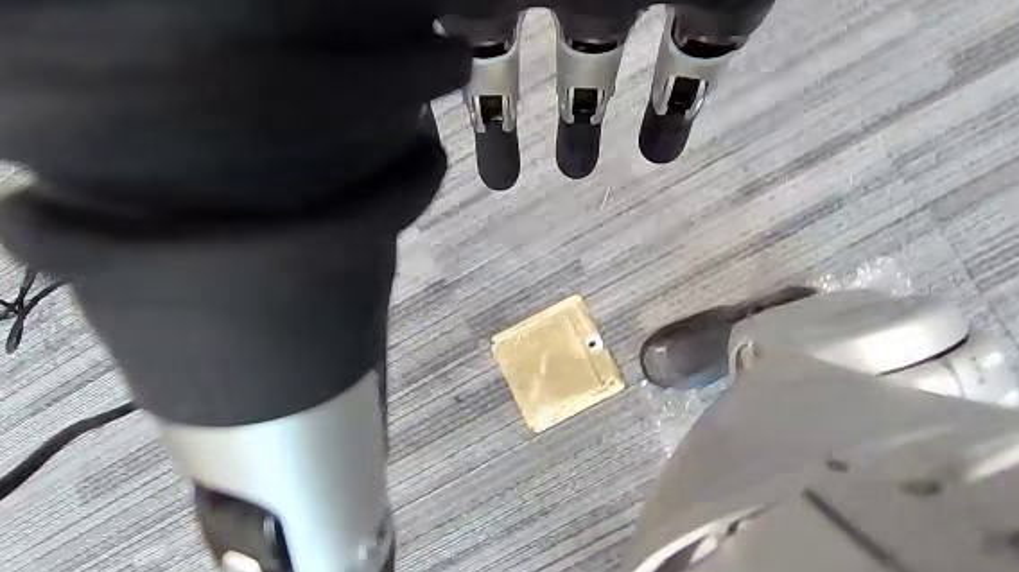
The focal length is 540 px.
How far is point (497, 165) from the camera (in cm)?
19.9
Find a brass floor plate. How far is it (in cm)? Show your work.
Location: (557, 363)
Edge pixels: (532, 316), (579, 410)
Span in the image = sqrt((579 - 532)**2 + (410 - 316)**2) = 105 px
True span ~ 11.4 cm
Depth = focal length * true span / span in the image = 540 * 11.4 / 105 = 58.6 cm
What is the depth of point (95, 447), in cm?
68.4
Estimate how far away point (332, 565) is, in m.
0.078
